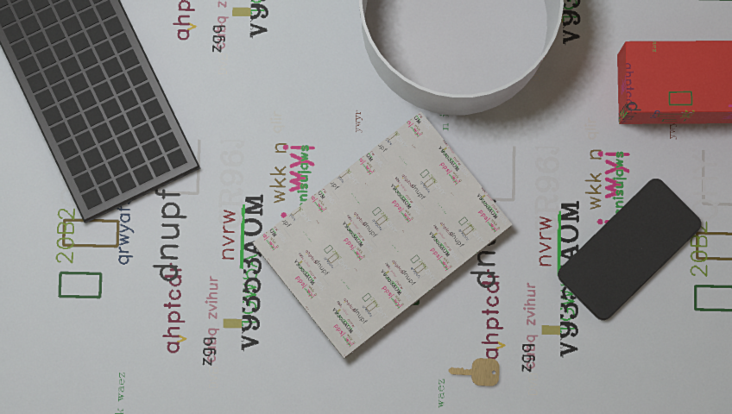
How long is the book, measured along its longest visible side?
About 0.22 m, I think.
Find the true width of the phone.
0.07 m
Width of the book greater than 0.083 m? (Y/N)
Y
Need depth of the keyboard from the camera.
Around 2.10 m.
